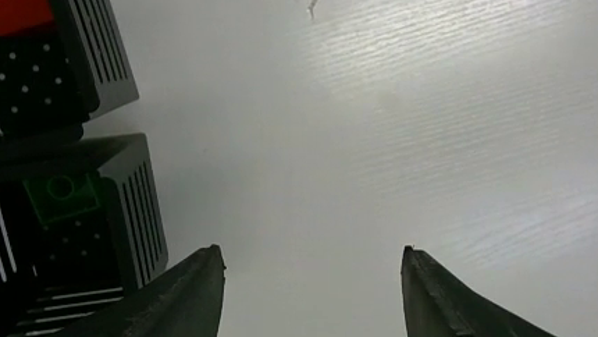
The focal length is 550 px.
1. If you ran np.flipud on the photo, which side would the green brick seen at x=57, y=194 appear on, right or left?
left
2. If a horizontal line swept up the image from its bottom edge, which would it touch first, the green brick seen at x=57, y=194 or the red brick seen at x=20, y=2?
the green brick
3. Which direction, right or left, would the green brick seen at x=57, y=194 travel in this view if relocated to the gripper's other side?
right
